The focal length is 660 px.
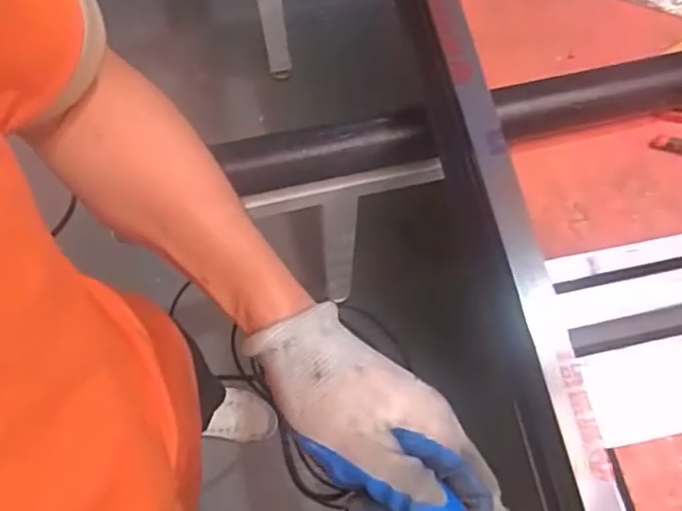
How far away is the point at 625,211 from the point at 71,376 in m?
0.671

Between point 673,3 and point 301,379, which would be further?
point 673,3

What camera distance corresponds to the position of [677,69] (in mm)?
748

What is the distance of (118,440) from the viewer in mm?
376

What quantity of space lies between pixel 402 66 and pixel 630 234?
35.29 inches

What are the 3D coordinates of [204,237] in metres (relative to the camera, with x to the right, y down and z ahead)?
(-0.079, -0.011, 0.377)

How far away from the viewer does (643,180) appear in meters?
0.794

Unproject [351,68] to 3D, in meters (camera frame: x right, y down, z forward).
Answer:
(0.023, -0.471, 1.628)

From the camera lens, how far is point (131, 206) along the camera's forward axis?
1.301 ft

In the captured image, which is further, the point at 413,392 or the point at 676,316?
the point at 676,316

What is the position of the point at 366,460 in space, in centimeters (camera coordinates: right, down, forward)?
(1.2, 9.9, 32.5)

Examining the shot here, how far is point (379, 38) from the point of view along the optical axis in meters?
1.640

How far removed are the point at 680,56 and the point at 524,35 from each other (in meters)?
0.181

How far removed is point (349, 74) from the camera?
1.607 meters

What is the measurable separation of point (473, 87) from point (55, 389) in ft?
1.483

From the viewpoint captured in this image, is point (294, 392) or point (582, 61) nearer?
point (294, 392)

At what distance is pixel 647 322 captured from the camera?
656 millimetres

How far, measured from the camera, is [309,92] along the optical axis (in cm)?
161.1

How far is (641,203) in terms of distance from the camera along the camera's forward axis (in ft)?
2.591

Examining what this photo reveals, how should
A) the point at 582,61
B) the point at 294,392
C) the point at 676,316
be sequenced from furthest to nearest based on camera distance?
the point at 582,61
the point at 676,316
the point at 294,392

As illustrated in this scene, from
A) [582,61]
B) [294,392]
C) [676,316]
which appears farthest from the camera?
[582,61]

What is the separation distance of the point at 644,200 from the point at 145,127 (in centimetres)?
61.6

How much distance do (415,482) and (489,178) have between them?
335 mm
